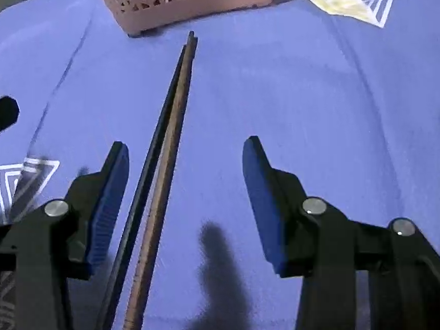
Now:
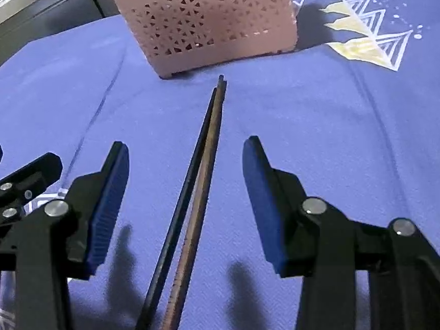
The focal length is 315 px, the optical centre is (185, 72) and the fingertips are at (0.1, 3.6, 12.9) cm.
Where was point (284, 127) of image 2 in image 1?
[259, 87]
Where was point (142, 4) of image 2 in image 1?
out of view
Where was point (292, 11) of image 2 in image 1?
out of view
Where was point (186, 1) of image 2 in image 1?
out of view
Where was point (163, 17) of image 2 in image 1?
out of view
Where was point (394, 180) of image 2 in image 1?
[381, 147]
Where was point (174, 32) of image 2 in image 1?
out of view
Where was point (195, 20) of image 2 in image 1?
out of view
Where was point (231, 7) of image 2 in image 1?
out of view
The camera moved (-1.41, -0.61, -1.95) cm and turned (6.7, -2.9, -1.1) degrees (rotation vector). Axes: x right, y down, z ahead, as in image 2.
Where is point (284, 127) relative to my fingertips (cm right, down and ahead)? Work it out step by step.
Same point in image 1: (259, 87)
Lens distortion: small
Without the rotation = (259, 87) rotated by (-6.7, 2.9, 1.1) degrees = (276, 126)
Shift in x = 276 - 284 = -8 px, too small to triangulate
Estimated depth ~ 22.8 cm
Right of the camera ~ 7.5 cm
Down from the camera ~ 4.2 cm
Offset = (right, down, depth) - fingertips = (7.5, 4.2, 22.8) - (0.1, 3.6, 12.9) = (7.4, 0.6, 9.9) cm
If I closed now, would that point be between the fingertips? no
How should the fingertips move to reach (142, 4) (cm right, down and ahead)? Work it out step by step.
Same point in image 1: out of view, so can't triangulate
Estimated depth ~ 28.3 cm
Right of the camera ~ -3.9 cm
Down from the camera ~ -6.3 cm
Offset = (right, down, depth) - fingertips = (-3.9, -6.3, 28.3) - (0.1, 3.6, 12.9) = (-4.0, -9.9, 15.4) cm
If I closed now, would that point be between the fingertips? no
